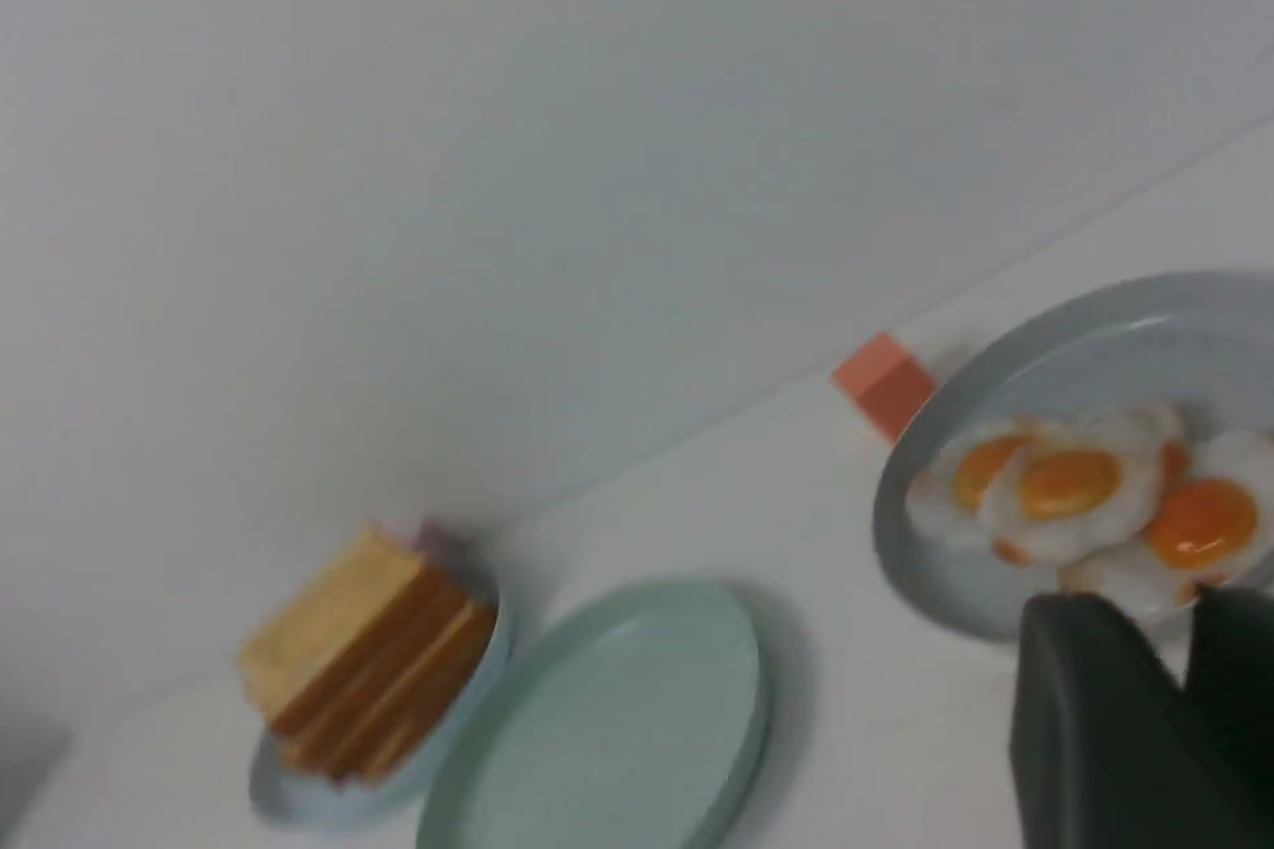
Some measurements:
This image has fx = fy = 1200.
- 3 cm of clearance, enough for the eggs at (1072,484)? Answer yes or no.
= No.
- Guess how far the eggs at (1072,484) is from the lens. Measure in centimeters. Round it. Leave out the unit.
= 45
